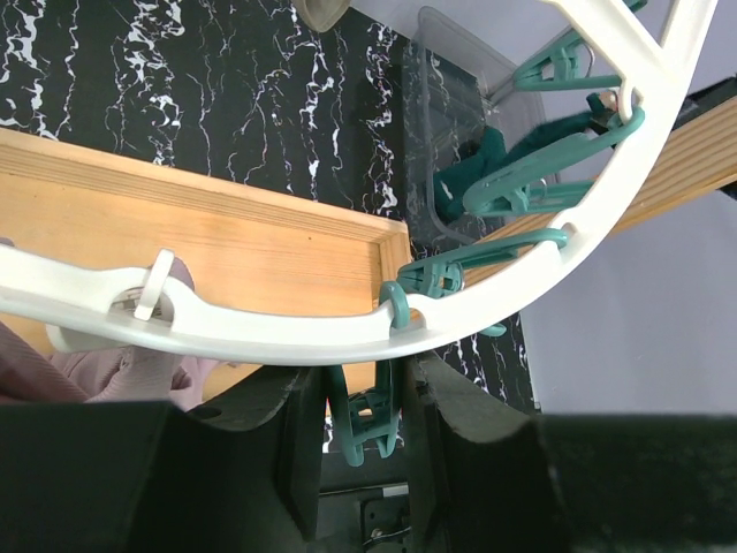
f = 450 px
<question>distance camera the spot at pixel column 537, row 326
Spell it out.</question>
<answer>seventy-five centimetres</answer>
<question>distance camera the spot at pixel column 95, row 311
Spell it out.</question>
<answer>nine centimetres</answer>
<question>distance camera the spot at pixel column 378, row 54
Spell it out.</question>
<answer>seventy-five centimetres</answer>
